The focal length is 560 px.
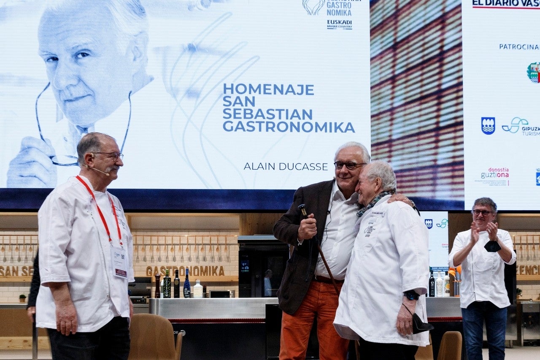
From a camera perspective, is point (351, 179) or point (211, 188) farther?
point (211, 188)

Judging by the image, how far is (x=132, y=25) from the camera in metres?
6.39

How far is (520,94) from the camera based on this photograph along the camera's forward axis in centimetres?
668

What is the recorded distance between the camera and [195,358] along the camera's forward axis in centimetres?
516

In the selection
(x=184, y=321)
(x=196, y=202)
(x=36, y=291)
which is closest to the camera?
(x=36, y=291)

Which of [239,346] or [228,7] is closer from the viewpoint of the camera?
[239,346]

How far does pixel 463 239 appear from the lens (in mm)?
4523

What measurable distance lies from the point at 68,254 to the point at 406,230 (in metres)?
1.43

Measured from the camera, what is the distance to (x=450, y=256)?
4539 mm

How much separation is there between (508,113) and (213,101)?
345 cm

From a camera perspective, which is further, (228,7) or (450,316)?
(228,7)

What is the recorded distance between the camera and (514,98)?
21.9 feet

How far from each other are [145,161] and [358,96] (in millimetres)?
2546

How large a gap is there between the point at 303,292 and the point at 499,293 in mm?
2196

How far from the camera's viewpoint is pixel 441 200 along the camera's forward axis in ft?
21.2

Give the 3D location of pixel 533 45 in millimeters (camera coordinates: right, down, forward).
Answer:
(3156, -1607, 6734)

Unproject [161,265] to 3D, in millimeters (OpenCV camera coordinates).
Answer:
(-1510, 1195, 7848)

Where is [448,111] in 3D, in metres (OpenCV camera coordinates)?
(2.08, -0.80, 6.57)

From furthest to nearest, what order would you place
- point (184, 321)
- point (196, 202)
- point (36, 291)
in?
point (196, 202)
point (184, 321)
point (36, 291)

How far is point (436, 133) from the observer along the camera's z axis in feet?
21.5

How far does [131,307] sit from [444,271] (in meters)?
4.88

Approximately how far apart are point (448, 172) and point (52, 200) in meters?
5.08

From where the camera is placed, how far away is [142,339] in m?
3.72
